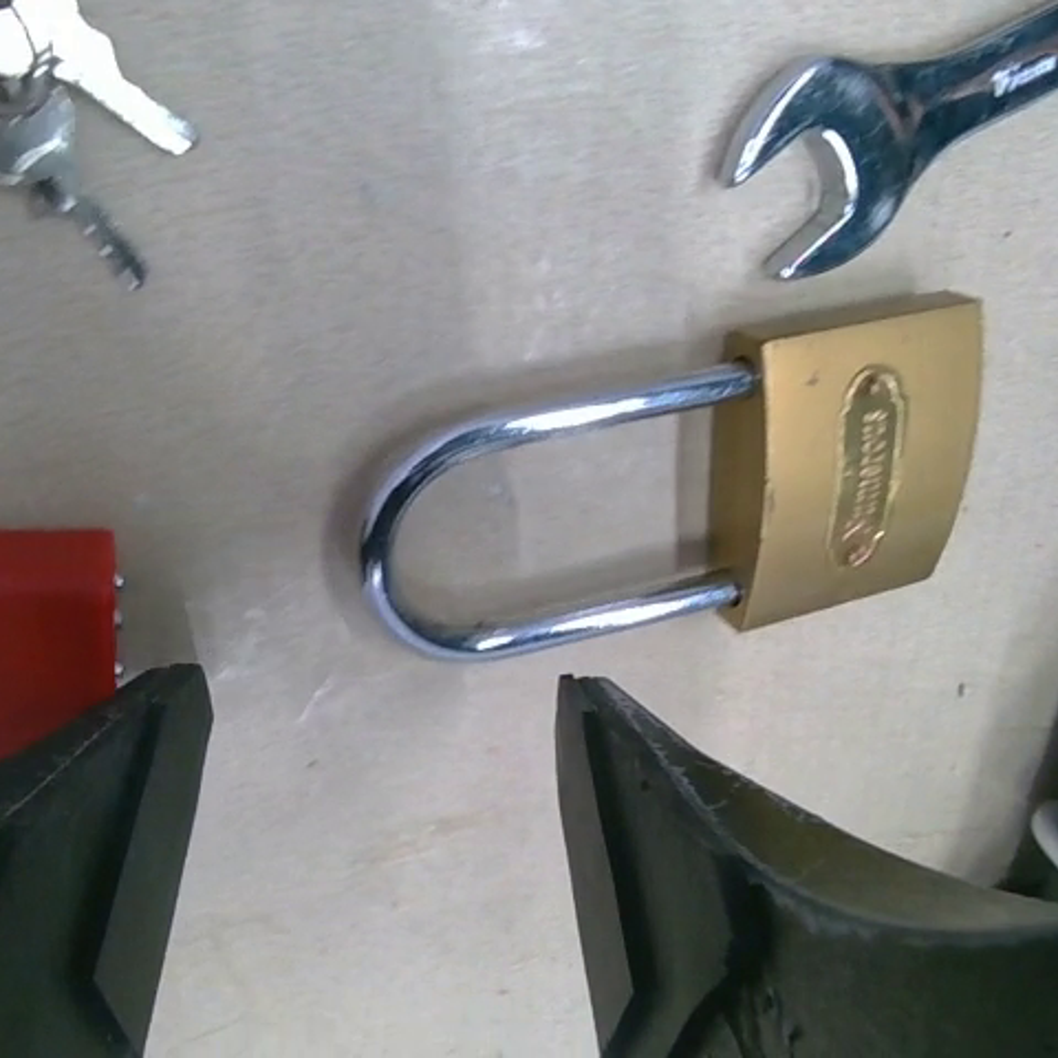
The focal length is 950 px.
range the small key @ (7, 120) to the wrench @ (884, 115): 13 centimeters
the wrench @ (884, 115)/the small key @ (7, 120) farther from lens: the wrench
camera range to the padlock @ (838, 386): 16 centimeters
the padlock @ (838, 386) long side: 11 centimeters
